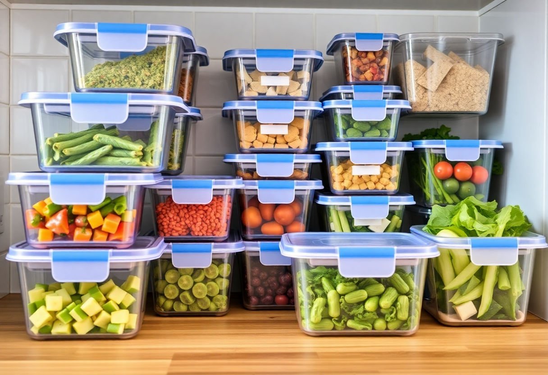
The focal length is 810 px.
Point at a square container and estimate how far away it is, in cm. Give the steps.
Position in the image: (102, 130)
Edges: (35, 129), (171, 132)
Apparent size = √((171 - 35)² + (132 - 129)²) = 136 px
Physical size ≈ 16.1 cm
Depth = focal length × physical size / apparent size = 810 × 16.1 / 136 = 95.9 cm
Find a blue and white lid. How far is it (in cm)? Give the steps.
Position in the image: (358, 250)
Edges: (279, 245), (438, 254)
Apparent size = √((438 - 279)² + (254 - 245)²) = 159 px
Physical size ≈ 18.4 cm
Depth = focal length × physical size / apparent size = 810 × 18.4 / 159 = 93.7 cm
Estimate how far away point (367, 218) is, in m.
1.060
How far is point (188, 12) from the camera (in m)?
1.165
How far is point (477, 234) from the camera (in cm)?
99.0
